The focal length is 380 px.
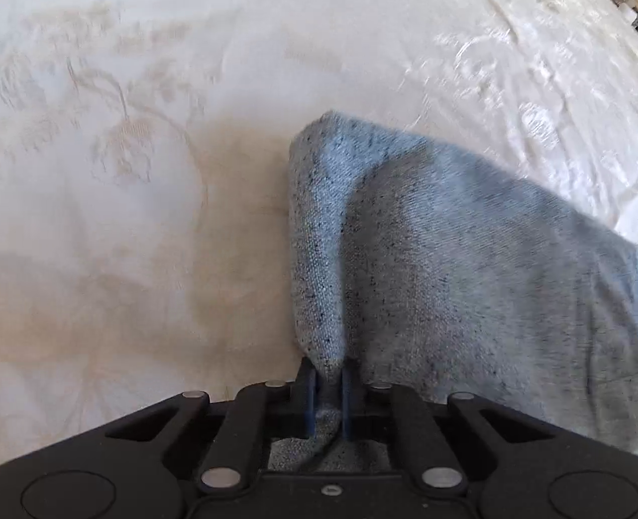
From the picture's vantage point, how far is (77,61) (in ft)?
0.679

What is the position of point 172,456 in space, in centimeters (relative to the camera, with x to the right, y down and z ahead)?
(-3.1, 4.0, 6.5)

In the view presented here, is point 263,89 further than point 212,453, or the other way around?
point 263,89

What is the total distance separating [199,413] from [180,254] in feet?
0.355

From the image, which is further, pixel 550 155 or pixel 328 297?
pixel 550 155

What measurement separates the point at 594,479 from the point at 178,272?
6.96 inches

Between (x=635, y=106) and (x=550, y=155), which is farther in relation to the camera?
(x=635, y=106)

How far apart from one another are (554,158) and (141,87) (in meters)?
0.341

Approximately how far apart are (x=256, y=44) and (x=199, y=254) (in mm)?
176

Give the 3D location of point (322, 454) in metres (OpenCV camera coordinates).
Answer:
(0.001, 0.075, 0.130)

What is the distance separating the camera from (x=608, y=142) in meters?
0.345

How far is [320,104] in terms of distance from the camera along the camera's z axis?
0.765 ft

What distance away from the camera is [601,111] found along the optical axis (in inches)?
14.88

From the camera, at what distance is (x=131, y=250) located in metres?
0.170

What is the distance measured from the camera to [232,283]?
0.581 ft

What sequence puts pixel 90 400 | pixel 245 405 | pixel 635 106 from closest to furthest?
1. pixel 245 405
2. pixel 90 400
3. pixel 635 106

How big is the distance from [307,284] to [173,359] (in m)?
0.073

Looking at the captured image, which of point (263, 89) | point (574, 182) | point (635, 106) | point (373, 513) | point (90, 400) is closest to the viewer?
point (373, 513)

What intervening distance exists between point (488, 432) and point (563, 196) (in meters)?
0.280

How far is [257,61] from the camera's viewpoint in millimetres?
239

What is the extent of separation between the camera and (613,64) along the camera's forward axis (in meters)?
0.536

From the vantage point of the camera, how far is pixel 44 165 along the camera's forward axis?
173 mm

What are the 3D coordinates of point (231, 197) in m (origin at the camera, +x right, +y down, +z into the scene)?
(-0.046, -0.033, 0.193)
